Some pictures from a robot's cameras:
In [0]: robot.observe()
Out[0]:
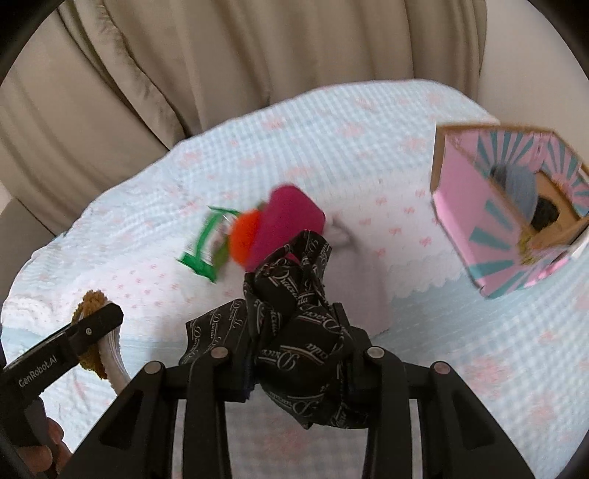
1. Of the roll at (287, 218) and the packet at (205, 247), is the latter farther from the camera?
Yes
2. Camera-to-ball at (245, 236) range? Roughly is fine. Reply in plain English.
237 millimetres.
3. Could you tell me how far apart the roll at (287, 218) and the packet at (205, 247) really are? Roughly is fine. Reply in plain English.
Close to 115 millimetres.
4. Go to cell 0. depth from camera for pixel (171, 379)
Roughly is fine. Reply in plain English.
I'd say 65 millimetres.
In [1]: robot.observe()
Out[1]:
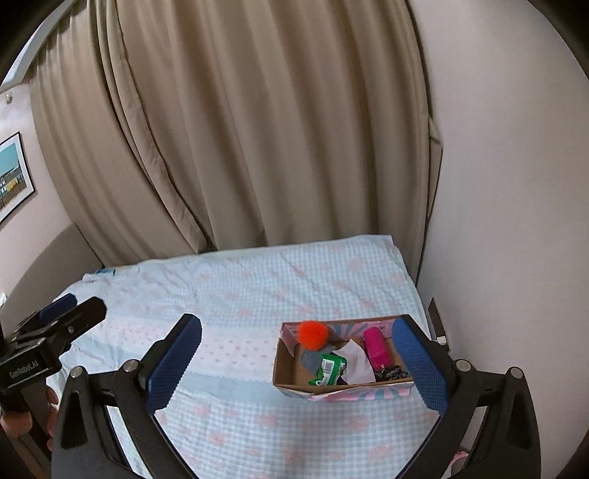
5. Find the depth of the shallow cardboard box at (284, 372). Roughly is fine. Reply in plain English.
The depth is 478 millimetres.
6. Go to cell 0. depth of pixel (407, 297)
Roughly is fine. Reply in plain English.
Roughly 200 millimetres from the viewpoint.
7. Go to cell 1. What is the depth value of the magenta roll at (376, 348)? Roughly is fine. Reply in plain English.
Maybe 444 millimetres.
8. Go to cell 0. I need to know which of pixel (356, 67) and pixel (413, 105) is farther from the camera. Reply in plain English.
Pixel (356, 67) is farther.
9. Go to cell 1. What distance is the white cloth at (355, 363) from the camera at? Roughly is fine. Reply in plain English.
454 millimetres, roughly.
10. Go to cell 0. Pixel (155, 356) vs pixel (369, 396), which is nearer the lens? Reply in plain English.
Looks like pixel (369, 396).
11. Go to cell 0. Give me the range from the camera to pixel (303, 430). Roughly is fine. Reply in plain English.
It's roughly 159 millimetres from the lens.
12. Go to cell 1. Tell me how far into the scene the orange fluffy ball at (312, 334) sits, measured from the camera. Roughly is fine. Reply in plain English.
It's 482 millimetres away.
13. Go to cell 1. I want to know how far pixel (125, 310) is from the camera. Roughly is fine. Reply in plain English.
I'd say 830 millimetres.
